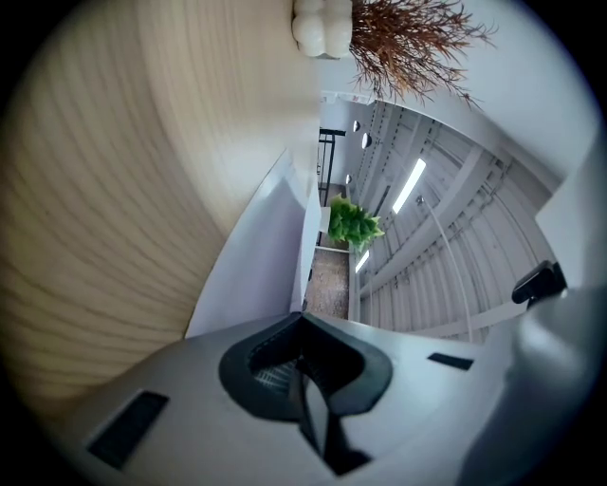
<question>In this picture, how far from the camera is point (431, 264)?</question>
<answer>209.0 centimetres</answer>
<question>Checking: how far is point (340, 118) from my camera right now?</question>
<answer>412.0 centimetres</answer>
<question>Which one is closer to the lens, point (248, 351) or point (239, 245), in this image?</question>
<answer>Point (248, 351)</answer>
